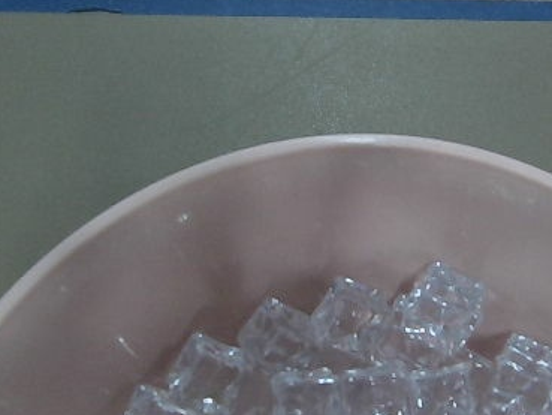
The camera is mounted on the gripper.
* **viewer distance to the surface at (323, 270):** 217 mm.
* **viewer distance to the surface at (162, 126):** 279 mm.
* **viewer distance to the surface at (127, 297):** 186 mm.
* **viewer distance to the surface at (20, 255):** 262 mm.
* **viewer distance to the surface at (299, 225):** 198 mm.
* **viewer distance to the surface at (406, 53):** 289 mm.
